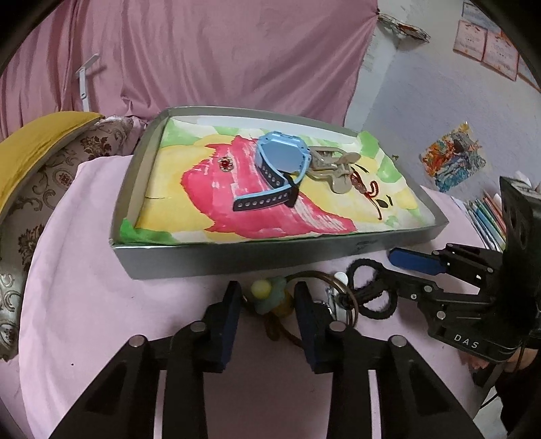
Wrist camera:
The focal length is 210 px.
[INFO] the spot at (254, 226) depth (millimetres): 149
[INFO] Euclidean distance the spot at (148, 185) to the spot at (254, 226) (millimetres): 103
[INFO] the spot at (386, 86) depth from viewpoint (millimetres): 886
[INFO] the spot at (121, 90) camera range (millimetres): 680
